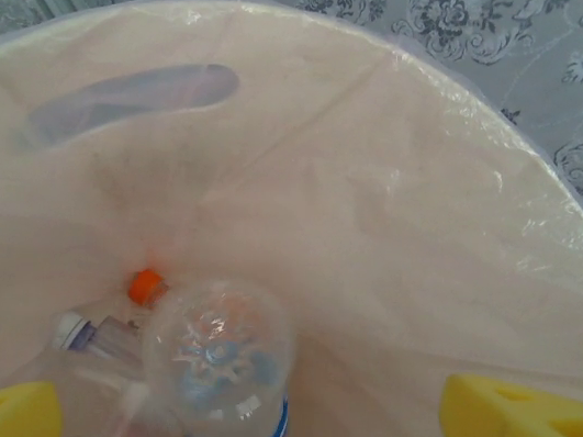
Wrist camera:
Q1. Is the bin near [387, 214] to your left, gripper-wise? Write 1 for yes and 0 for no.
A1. 0

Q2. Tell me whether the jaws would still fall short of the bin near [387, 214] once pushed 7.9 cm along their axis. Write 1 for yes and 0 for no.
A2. 1

